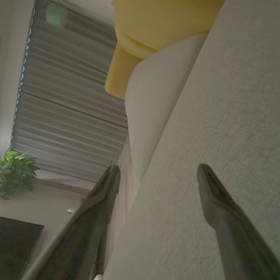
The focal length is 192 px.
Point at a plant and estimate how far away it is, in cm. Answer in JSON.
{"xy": [9, 171], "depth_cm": 301.6}
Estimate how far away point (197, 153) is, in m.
0.247
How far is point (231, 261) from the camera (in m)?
0.064
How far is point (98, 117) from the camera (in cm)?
369.2
